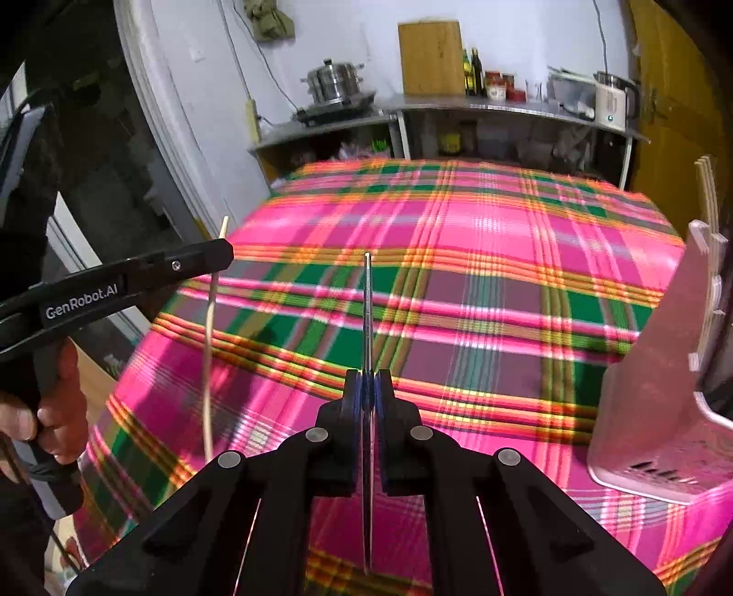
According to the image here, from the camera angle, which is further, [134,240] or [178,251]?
[134,240]

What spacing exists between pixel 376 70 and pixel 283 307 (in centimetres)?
149.5

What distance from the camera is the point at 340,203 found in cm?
40.4

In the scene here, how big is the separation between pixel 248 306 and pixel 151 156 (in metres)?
1.814

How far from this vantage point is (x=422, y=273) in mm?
263

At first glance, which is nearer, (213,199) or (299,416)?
(299,416)

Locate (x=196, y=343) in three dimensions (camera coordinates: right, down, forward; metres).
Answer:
(-0.185, 0.039, 0.272)

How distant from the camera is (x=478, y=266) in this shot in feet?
0.831

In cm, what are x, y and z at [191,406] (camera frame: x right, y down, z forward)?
(-16.2, 9.2, 21.8)

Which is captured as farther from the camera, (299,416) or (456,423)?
(299,416)

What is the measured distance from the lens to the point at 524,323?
0.204 meters

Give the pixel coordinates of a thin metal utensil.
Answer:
(367,321)

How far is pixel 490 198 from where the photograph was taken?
33.6 centimetres

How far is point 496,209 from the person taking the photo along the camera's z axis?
0.315 metres

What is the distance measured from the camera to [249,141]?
111.6cm

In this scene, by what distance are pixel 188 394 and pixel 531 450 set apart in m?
0.292

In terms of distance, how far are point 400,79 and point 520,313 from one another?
4.879ft

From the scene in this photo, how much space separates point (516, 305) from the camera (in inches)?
8.53

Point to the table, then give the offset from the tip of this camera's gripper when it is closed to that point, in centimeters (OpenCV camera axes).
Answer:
[481, 284], offset (10.5, -5.7, 11.0)
